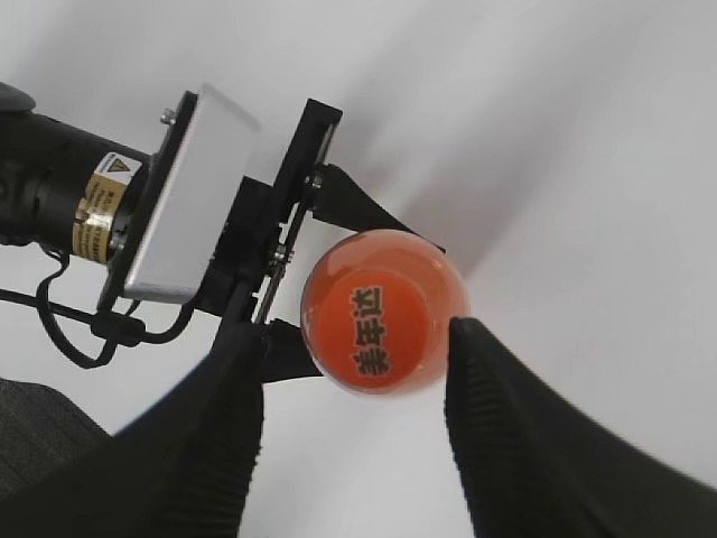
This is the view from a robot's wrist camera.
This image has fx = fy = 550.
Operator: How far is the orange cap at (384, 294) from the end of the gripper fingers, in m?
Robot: ~0.02m.
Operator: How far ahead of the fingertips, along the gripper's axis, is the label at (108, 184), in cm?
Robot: ~13cm.
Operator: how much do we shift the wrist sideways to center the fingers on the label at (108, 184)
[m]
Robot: Left by 0.10m.
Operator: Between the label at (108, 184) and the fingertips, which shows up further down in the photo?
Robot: The fingertips.
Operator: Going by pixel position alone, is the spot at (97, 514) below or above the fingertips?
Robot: Below.
